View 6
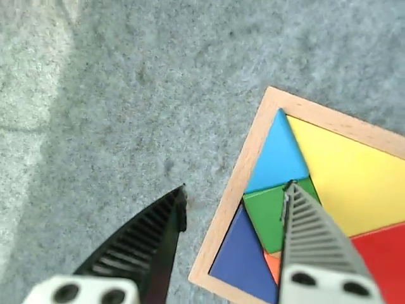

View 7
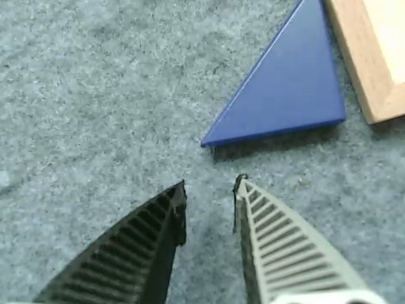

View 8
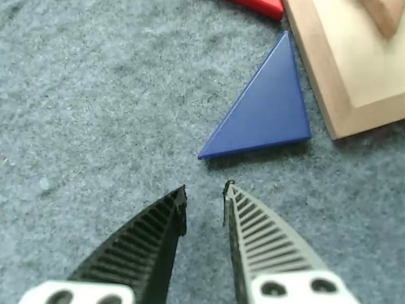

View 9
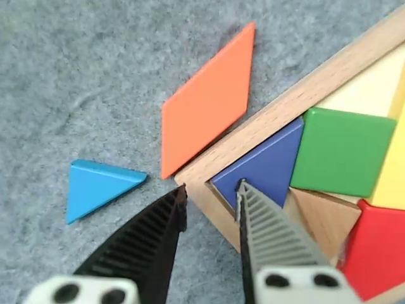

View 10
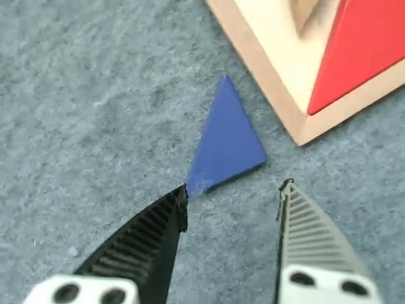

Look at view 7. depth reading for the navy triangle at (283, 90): 4.9 inches
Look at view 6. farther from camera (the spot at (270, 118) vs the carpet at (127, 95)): the carpet at (127, 95)
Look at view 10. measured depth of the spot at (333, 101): 5.1 inches
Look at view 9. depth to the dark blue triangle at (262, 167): 5.0 inches
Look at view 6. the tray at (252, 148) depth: 5.8 inches
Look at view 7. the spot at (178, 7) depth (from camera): 5.5 inches
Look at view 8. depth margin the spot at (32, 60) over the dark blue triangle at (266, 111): 1.1 inches
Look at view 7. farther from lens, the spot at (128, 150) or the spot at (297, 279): the spot at (128, 150)
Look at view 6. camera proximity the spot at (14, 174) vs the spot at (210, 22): the spot at (210, 22)
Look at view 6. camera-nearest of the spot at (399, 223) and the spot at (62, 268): the spot at (399, 223)
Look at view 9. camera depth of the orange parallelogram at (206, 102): 4.6 inches
